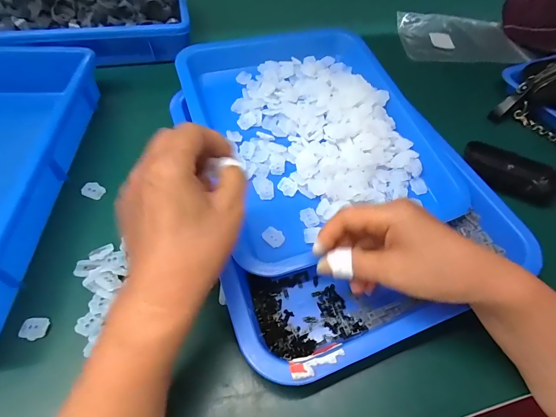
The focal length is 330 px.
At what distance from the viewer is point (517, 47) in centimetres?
65.0

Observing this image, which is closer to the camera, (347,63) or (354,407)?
(354,407)

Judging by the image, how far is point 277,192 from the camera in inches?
14.48

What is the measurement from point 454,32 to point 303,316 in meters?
0.670

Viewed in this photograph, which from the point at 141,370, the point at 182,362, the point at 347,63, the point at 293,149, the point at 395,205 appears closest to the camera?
the point at 141,370

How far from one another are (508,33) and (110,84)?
76.5 centimetres

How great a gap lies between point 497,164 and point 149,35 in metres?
0.522

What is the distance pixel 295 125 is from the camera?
41.1 centimetres

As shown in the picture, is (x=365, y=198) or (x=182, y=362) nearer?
(x=182, y=362)

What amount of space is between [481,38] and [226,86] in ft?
1.859

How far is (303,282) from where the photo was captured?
31.9 centimetres

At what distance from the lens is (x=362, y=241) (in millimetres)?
283

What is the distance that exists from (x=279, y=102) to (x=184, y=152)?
0.248 metres

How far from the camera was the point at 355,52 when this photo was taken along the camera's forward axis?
0.484 m

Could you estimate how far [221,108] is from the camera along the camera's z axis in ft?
1.409

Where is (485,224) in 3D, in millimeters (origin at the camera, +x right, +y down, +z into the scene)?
(224, 17, 344)

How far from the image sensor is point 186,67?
42.6 cm

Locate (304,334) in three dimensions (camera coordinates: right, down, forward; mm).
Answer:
(24, 109, 289)

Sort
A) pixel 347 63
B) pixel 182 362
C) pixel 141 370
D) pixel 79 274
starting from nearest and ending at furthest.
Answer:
pixel 141 370
pixel 182 362
pixel 79 274
pixel 347 63

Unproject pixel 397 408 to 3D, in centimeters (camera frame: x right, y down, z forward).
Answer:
(9.5, 15.8, 25.7)

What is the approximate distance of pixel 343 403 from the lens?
25.9cm

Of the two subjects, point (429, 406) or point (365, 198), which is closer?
point (429, 406)

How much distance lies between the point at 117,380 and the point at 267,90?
1.188 feet
